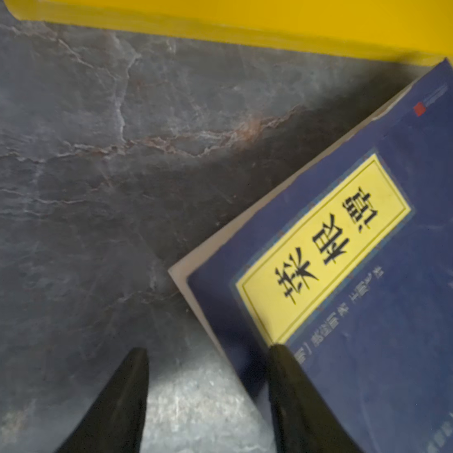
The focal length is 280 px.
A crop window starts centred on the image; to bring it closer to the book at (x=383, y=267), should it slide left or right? Right.
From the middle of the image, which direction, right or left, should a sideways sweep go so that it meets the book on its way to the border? Right.
